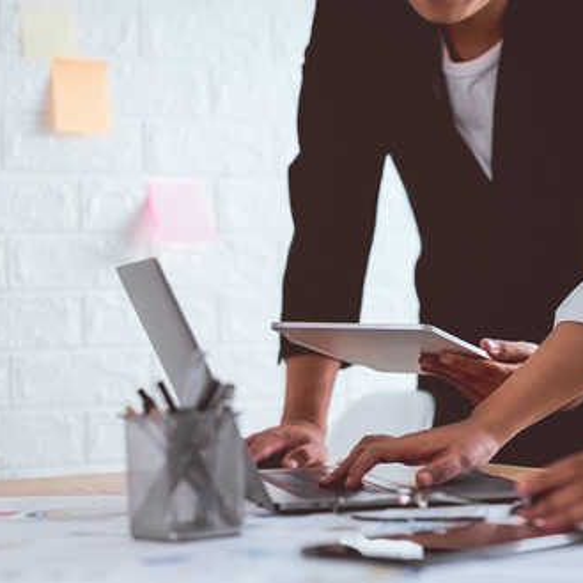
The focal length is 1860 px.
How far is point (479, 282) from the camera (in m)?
2.235
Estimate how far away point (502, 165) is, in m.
2.190
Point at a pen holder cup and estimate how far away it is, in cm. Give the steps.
Location: (185, 475)
Opposite edges: (179, 411), (190, 537)
Size in the image = sqrt((190 - 179)**2 + (537 - 411)**2) = 126 px
Real size ~ 9.5 cm
Distance from the camera = focal length * real size / size in the image = 1860 * 9.5 / 126 = 140.2 cm
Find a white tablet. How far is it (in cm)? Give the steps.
Location: (376, 342)
Opposite edges: (272, 326), (486, 353)
Size in the image = sqrt((486 - 272)**2 + (353 - 326)**2) = 216 px
Real size ~ 21.0 cm
Distance from the camera = focal length * real size / size in the image = 1860 * 21.0 / 216 = 180.8 cm
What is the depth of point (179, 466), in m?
1.396
